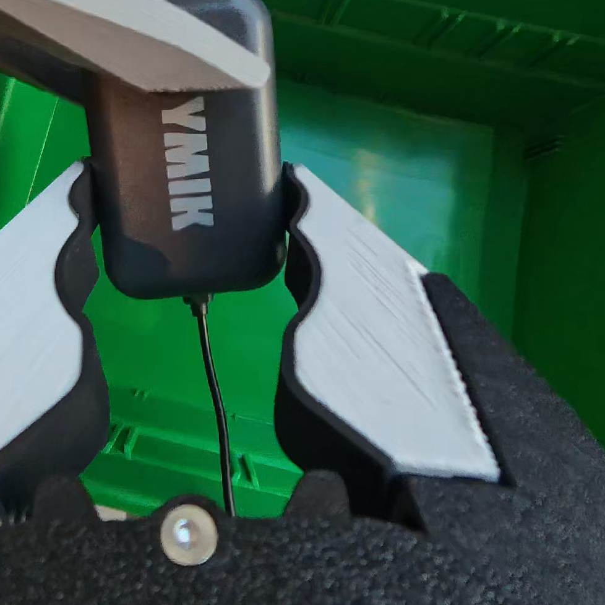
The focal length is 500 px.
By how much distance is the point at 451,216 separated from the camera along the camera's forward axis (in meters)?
0.287

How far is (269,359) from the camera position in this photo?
0.873 ft

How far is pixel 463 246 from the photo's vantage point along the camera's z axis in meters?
0.288

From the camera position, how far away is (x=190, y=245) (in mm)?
113

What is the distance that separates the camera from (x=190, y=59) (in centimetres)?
9.0

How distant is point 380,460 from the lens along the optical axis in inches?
2.79

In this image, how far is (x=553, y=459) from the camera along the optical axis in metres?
0.076
